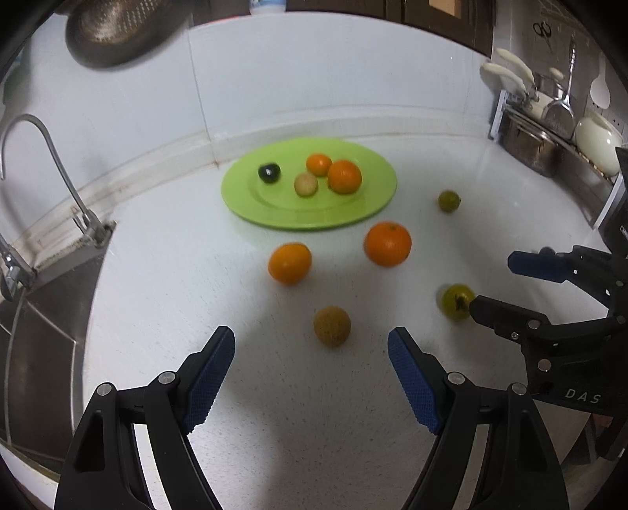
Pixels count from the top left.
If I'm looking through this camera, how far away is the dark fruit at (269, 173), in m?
around 0.280 m
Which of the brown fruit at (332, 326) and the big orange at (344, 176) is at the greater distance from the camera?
the big orange
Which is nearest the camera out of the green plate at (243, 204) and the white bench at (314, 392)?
the white bench
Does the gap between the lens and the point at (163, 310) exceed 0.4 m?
no
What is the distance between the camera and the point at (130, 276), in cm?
around 21.5 cm
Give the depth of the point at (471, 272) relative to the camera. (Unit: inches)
around 7.9 in
